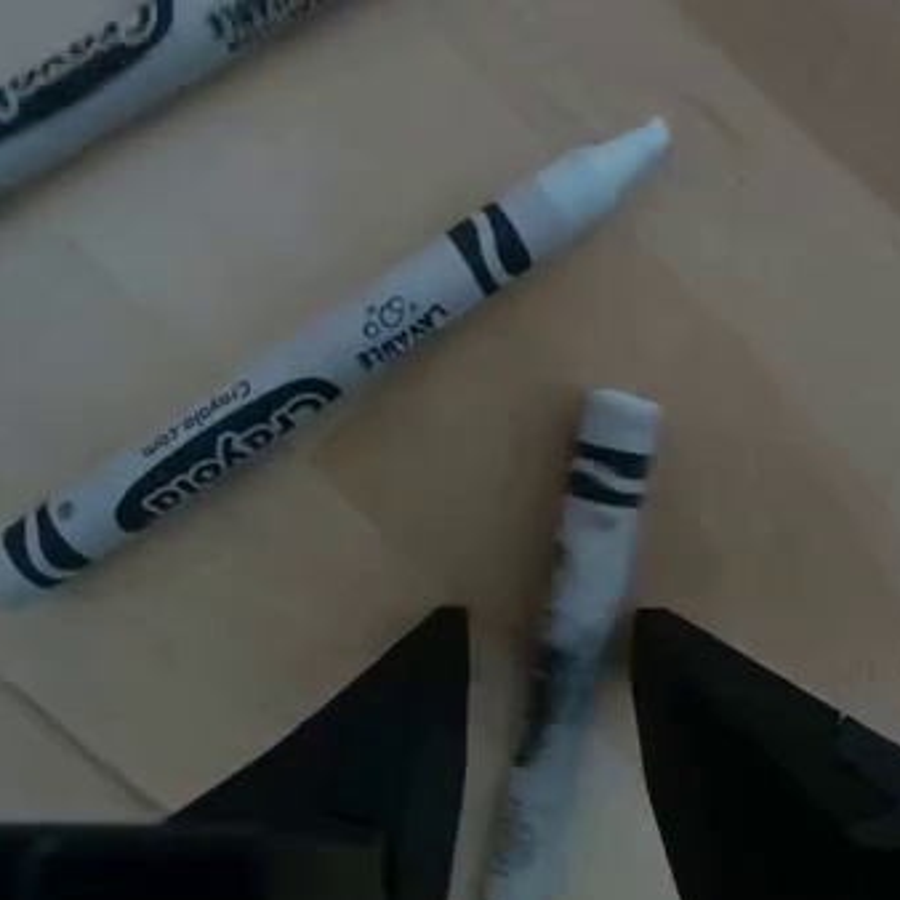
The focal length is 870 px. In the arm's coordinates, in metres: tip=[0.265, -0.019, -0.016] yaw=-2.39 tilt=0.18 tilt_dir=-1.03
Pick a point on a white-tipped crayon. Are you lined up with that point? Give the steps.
White-tipped crayon: at (552, 209)
Spot straight below the gripper: (559, 629)
Offset right in the image ≈ -0.003 m
Offset up in the image ≈ 0.049 m
Image right, in the arm's axes = (cos(yaw), sin(yaw)) = (cos(-2.39), sin(-2.39)) = (-0.731, -0.683)
Image up, in the arm's axes = (-sin(yaw), cos(yaw)) = (0.683, -0.731)
Move = offset right × image right + offset up × image up = -0.003 × (-0.731, -0.683) + 0.049 × (0.683, -0.731) = (0.036, -0.034) m
New position = tip + move = (0.265, -0.019) + (0.036, -0.034) = (0.301, -0.053) m
Distance to move = √(0.036² + (-0.034)²) = 0.050 m
Lined up (within 0.02 m)? 0.050 ≥ 0.02, so no
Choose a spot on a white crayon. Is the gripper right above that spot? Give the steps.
White crayon: at (155, 51)
Spot straight below the gripper: (559, 629)
Offset right in the image ≈ -0.043 m
Offset up in the image ≈ 0.064 m
Image right, in the arm's axes = (cos(yaw), sin(yaw)) = (cos(-2.39), sin(-2.39)) = (-0.731, -0.683)
Image up, in the arm's axes = (-sin(yaw), cos(yaw)) = (0.683, -0.731)
Move = offset right × image right + offset up × image up = -0.043 × (-0.731, -0.683) + 0.064 × (0.683, -0.731) = (0.075, -0.017) m
New position = tip + move = (0.265, -0.019) + (0.075, -0.017) = (0.340, -0.036) m
Distance to move = √(0.075² + (-0.017)²) = 0.077 m
Lined up (within 0.02 m)? 0.077 ≥ 0.02, so no
